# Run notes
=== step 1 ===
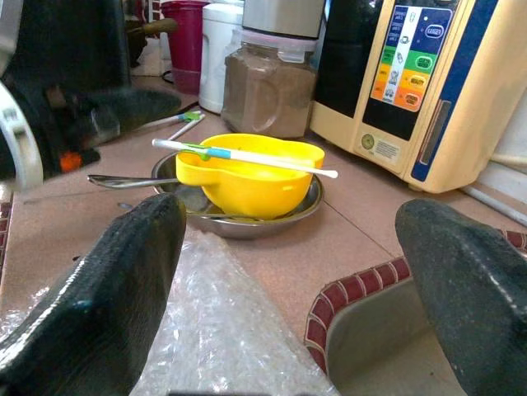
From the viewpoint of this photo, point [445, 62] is 32.2 centimetres away.
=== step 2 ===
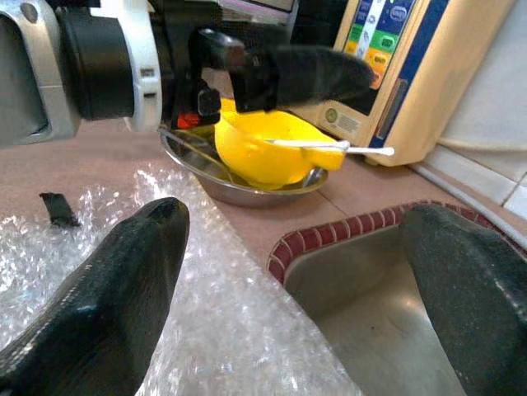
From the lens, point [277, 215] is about 28.7 centimetres away.
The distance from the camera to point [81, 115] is 13.7 centimetres.
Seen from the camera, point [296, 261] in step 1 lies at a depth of 26.5 centimetres.
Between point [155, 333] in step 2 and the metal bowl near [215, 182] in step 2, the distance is 19.0 centimetres.
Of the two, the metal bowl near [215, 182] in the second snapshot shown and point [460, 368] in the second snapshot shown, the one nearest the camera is point [460, 368] in the second snapshot shown.
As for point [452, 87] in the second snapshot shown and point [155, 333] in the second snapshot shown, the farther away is point [452, 87] in the second snapshot shown.
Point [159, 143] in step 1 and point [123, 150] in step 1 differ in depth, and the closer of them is point [159, 143] in step 1.
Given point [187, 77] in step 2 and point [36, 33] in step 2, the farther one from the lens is point [187, 77] in step 2.
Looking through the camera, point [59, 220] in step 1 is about 27.2 centimetres away.
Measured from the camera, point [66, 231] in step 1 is 25.9 centimetres away.
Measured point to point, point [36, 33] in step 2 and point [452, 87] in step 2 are 41.0 centimetres apart.
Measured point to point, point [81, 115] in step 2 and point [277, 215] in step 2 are 18.2 centimetres apart.
